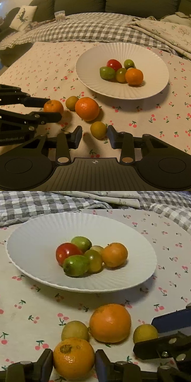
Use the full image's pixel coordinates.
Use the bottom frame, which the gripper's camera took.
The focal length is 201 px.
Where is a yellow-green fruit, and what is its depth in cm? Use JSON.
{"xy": [75, 331], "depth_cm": 19.3}
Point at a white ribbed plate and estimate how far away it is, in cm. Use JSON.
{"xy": [36, 260], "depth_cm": 26.6}
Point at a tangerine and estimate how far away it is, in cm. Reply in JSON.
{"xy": [73, 358], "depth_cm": 14.6}
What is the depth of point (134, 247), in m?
0.30
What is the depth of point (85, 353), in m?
0.15
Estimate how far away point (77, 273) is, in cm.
25.0
